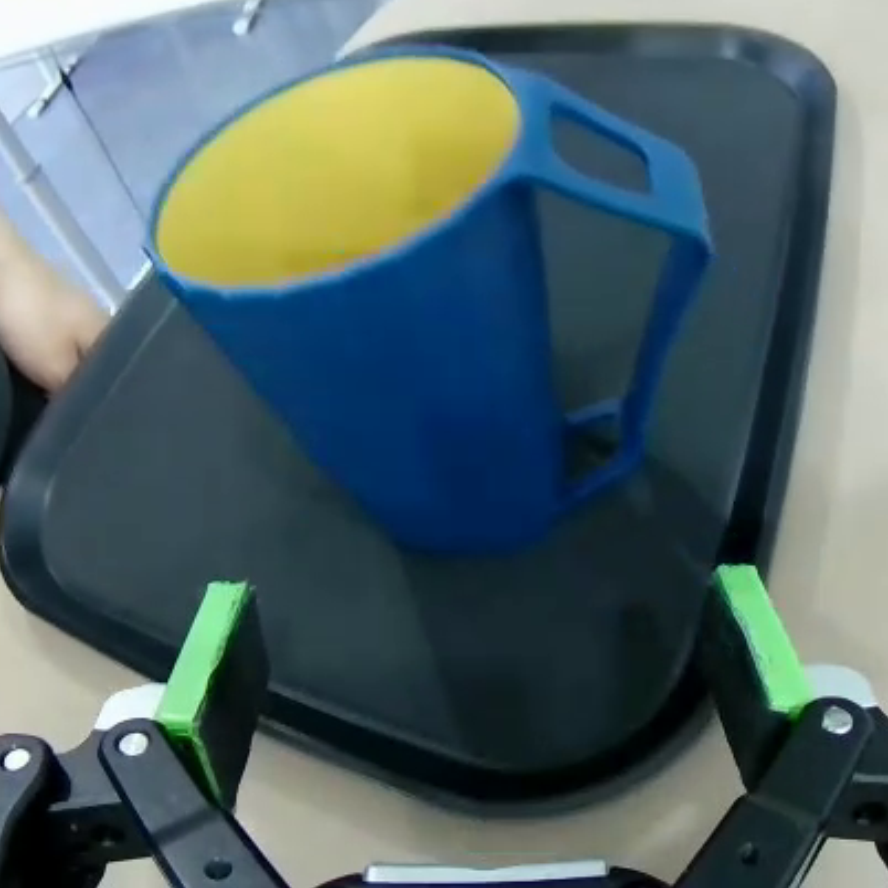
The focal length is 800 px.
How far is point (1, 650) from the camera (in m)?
0.238
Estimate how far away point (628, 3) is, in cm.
41.0
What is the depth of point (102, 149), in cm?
241.4
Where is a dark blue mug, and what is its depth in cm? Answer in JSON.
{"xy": [440, 303], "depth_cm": 13.4}
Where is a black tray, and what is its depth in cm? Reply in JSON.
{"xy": [778, 250], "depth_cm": 26.4}
